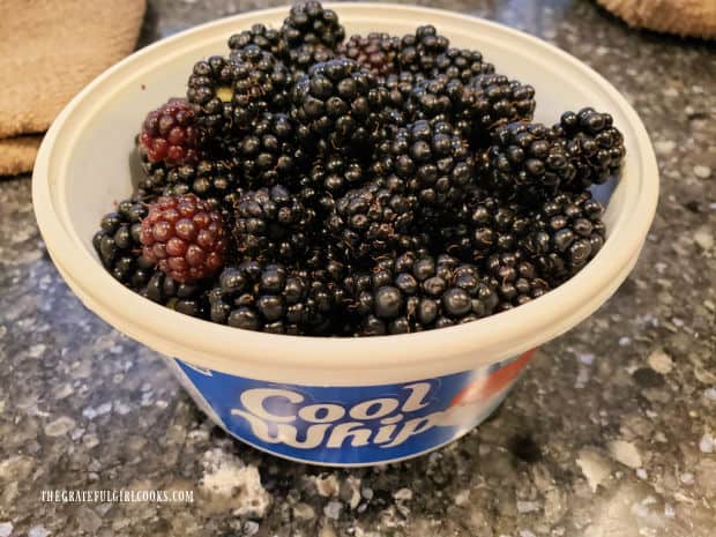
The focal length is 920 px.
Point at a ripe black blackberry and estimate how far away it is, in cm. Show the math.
Location: (417, 295)
Endpoints: (351, 299), (493, 289)
Size in pixels = sqrt((493 - 351)^2 + (299 - 289)^2) = 142 px
Physical size: about 3.1 cm
Distance = focal length * physical size / size in pixels = 920 * 3.1 / 142 = 20.1 cm
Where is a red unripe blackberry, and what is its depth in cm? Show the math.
Location: (184, 237)
Endpoints: (154, 202), (214, 274)
Size in pixels = sqrt((214 - 154)^2 + (274 - 202)^2) = 94 px
Physical size: about 2.1 cm
Distance = focal length * physical size / size in pixels = 920 * 2.1 / 94 = 20.6 cm
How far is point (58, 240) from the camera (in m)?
0.20
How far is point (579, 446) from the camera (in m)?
0.24
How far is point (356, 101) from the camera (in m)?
0.21
